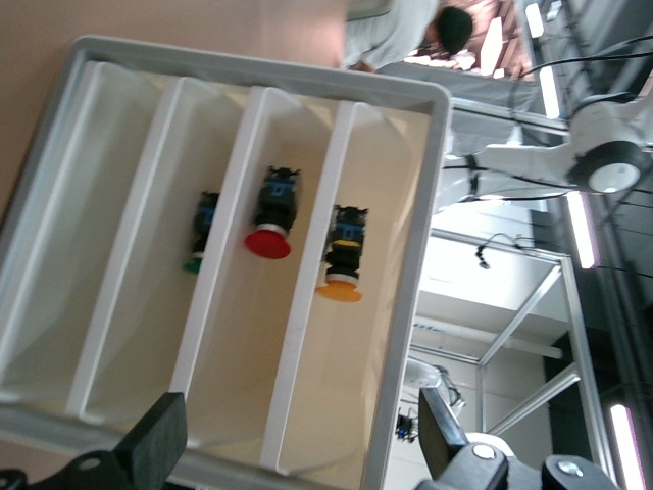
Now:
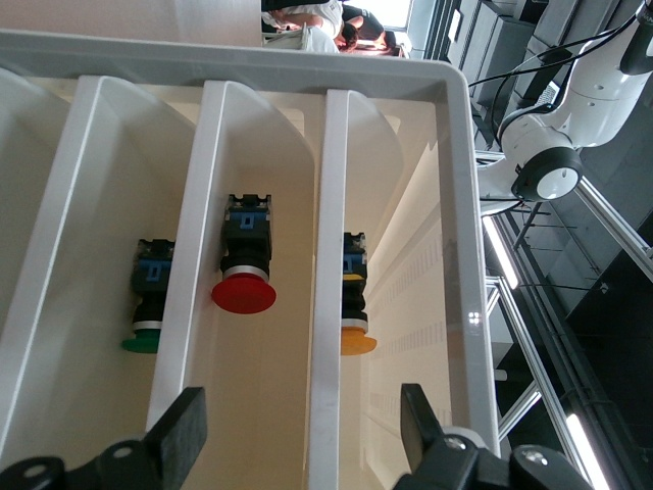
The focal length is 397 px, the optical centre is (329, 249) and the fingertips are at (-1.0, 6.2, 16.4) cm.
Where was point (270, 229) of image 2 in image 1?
[296, 197]
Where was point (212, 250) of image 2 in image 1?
[250, 208]
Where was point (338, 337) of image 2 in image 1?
[312, 286]
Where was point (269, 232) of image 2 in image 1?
[294, 199]
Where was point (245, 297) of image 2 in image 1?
[267, 247]
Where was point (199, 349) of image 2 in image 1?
[230, 280]
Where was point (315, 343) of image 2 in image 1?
[296, 287]
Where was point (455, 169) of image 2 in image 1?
[426, 173]
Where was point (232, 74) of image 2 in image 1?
[272, 81]
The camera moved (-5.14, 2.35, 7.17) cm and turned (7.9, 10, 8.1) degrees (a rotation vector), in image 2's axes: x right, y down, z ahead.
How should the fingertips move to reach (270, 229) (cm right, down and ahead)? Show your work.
In image 1: (296, 197)
Lens distortion: small
Corrected for the turn = (296, 197) rotated by (-7.9, -10, -8.1) degrees = (222, 261)
Parallax in x = 222 − 270 = -48 px
Pixels from centre = 222 − 329 = -107 px
Depth = (focal length × move right − pixels from centre × move ahead) ÷ parallax = (397 × (-5.14) − (-107) × 7.17) ÷ (-48) = (-2040.58 − (-767.19)) ÷ (-48) = -1273.39 ÷ (-48) = 26.5 cm
Right of the camera = (x − centre x) × depth ÷ focal length = (270 − 329) × 26.5 ÷ 397 = -3.9 cm
Down from the camera = (y − centre y) × depth ÷ focal length = (229 − 249) × 26.5 ÷ 397 = -1.3 cm
From the fingertips = (right, down, depth) − fingertips = (-3.9, -1.3, 26.5) − (-1.0, 6.2, 16.4) = (-2.9, -7.5, 10.1) cm
Between the fingers? no
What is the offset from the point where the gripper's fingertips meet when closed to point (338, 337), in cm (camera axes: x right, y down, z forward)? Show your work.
In image 1: (312, 286)
Lens distortion: small
Corrected for the turn = (312, 286) rotated by (-7.9, -10, -8.1) degrees = (250, 351)
Parallax in x = 250 − 338 = -88 px
Pixels from centre = 250 − 329 = -79 px
Depth = (focal length × move right − pixels from centre × move ahead) ÷ parallax = (397 × (-5.14) − (-79) × 7.17) ÷ (-88) = (-2040.58 − (-566.43)) ÷ (-88) = -1474.15 ÷ (-88) = 16.8 cm
Right of the camera = (x − centre x) × depth ÷ focal length = (338 − 329) × 16.8 ÷ 397 = 0.4 cm
Down from the camera = (y − centre y) × depth ÷ focal length = (337 − 249) × 16.8 ÷ 397 = 3.7 cm
From the fingertips = (right, down, depth) − fingertips = (0.4, 3.7, 16.8) − (-1.0, 6.2, 16.4) = (1.4, -2.5, 0.4) cm
Between the fingers? no
